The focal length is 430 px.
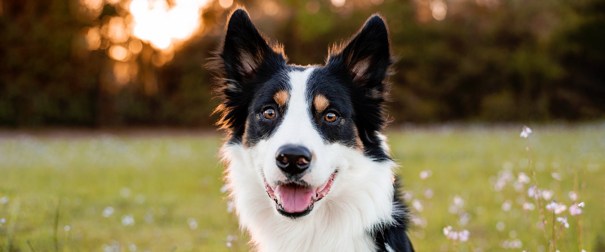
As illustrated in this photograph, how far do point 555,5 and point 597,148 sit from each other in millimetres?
11954

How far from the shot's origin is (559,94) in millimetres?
19984

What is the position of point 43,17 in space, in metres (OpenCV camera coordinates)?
(-12.46, -5.23, 20.86)

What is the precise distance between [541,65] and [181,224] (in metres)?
18.7

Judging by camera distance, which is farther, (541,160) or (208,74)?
(208,74)

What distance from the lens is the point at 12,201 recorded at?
4457mm

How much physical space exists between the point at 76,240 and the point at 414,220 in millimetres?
3327

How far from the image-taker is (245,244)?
11.6ft

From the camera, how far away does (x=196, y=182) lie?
27.7 ft

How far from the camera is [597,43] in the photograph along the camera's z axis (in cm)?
1972

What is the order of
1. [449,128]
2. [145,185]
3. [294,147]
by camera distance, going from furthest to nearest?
[449,128], [145,185], [294,147]

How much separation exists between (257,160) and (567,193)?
549 centimetres

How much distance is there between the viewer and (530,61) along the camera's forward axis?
1941 centimetres

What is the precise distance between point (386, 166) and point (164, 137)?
16.4m

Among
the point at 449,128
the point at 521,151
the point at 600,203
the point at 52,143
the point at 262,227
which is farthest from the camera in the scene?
the point at 449,128

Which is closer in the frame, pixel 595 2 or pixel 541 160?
pixel 541 160

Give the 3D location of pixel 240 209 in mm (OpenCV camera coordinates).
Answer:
(-483, 649, 3369)

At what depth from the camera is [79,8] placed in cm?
2027

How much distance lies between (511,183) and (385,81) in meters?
4.95

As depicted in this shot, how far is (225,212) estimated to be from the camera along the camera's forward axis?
21.0ft

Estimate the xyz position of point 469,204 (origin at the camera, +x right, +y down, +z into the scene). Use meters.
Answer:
(2.50, 1.17, 6.49)

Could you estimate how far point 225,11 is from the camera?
21.1 m

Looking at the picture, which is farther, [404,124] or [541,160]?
[404,124]
